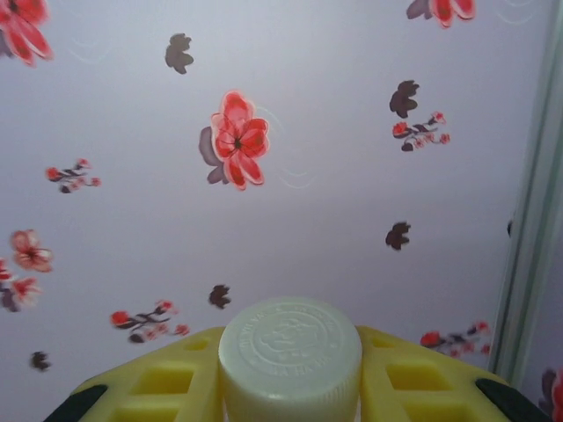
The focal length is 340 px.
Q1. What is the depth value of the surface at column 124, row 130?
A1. ~16.7 inches

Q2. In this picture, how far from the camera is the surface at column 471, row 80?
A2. ~15.5 inches

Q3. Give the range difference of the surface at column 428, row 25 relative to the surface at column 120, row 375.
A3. ~12.2 inches

